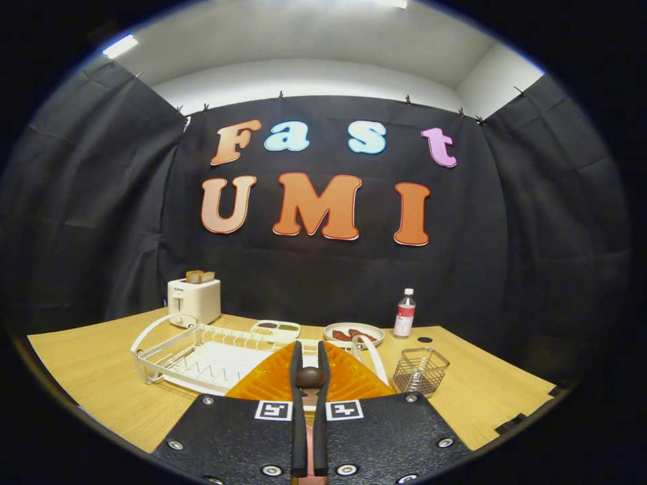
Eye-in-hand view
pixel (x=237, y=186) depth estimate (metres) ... 0.916
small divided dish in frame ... 1.
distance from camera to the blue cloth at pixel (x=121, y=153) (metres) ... Not in the image.
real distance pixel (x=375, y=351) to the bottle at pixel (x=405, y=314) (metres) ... 0.401
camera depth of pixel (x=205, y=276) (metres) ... 0.628
